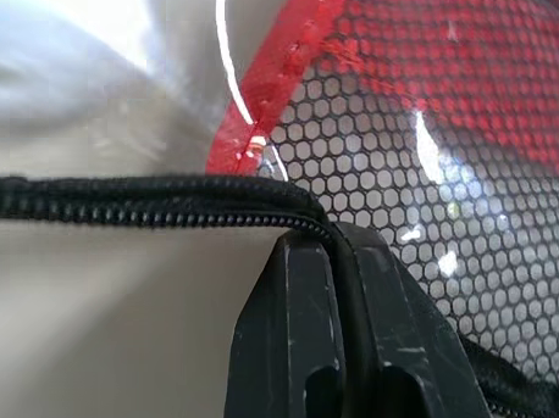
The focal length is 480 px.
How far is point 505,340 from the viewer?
114mm

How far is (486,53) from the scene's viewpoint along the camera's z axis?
120 millimetres

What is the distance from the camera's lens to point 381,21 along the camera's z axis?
10.8 centimetres

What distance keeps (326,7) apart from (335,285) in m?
0.057

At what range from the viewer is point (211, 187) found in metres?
0.077

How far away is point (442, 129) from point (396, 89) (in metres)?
0.015

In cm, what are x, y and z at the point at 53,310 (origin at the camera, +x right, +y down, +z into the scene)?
(-4.4, 2.0, 9.4)

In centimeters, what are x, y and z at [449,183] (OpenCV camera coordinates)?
(4.0, -0.6, 11.3)

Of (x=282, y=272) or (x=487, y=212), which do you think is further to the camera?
(x=487, y=212)

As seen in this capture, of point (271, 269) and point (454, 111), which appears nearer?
point (271, 269)

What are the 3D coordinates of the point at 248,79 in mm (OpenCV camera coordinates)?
(-6, -27, 100)

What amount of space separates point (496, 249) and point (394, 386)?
0.225 feet

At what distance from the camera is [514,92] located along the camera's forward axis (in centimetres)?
12.4

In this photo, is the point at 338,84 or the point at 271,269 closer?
the point at 271,269

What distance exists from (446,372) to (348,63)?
0.068 meters

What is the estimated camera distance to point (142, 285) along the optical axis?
96 mm

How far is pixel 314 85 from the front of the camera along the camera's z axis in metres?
0.101

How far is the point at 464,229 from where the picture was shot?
11.4 cm

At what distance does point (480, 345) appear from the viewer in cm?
11.1

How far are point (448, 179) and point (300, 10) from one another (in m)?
0.051

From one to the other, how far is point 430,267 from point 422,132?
1.23 inches
